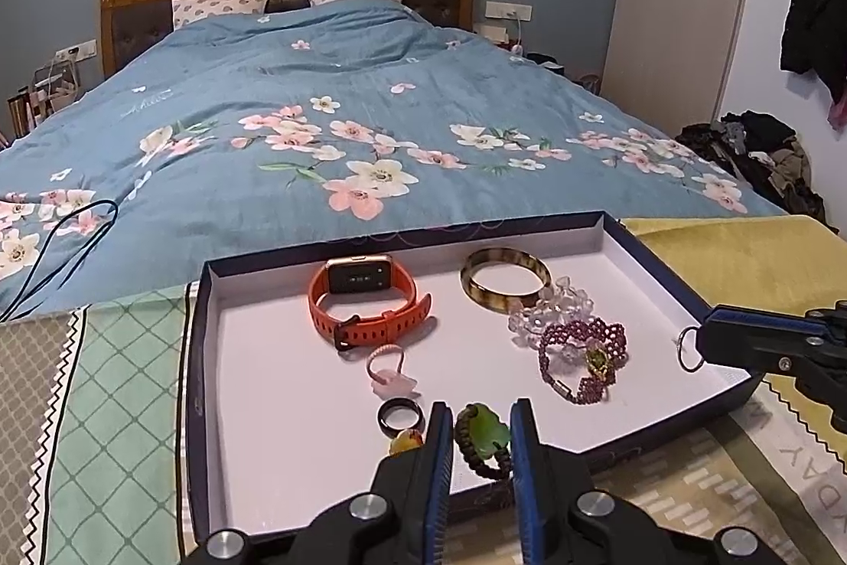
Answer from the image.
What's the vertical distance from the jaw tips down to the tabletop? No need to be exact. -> The tool tip's height over the tabletop is 8 cm.
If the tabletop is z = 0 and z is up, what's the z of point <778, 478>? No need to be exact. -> Relative to the tabletop, the height of point <778, 478> is 0 cm.
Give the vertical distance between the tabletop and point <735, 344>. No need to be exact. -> Point <735, 344> is 9 cm above the tabletop.
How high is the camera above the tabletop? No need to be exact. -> The camera is 19 cm above the tabletop.
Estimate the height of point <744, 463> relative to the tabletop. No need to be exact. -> Relative to the tabletop, the height of point <744, 463> is 0 cm.
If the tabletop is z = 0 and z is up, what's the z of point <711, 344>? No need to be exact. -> Relative to the tabletop, the height of point <711, 344> is 8 cm.
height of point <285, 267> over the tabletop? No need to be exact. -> Point <285, 267> is 2 cm above the tabletop.
